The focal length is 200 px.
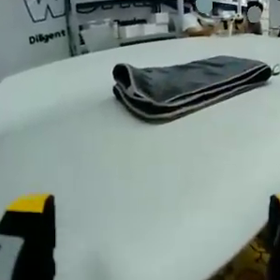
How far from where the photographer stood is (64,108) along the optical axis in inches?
16.02

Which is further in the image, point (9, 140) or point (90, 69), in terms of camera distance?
point (90, 69)

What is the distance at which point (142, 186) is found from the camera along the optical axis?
8.01 inches

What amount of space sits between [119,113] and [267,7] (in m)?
5.742

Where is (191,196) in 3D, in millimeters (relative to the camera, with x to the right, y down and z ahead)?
(48, 57, 182)

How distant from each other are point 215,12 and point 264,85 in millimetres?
4062

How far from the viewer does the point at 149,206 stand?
0.594ft

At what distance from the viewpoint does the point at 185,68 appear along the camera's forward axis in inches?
17.46

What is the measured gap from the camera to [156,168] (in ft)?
0.740

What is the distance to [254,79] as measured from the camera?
380mm

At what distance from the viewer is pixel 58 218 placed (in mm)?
178

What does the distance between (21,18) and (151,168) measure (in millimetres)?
2750

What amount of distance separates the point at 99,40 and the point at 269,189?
5.692 ft

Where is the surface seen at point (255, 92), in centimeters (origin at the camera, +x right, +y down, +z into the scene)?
(24.9, -9.9, 36.6)

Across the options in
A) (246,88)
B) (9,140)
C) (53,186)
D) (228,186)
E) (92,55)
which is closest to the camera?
(228,186)

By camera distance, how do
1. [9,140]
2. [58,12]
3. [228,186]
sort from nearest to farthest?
[228,186]
[9,140]
[58,12]

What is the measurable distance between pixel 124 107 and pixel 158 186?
0.683 ft

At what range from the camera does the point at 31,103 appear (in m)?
0.471

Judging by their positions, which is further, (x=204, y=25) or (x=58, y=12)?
(x=58, y=12)

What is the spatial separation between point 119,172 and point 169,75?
0.268m

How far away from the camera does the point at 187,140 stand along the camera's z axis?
0.852 ft

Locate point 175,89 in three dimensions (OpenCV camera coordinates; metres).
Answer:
(0.064, -0.092, 0.346)
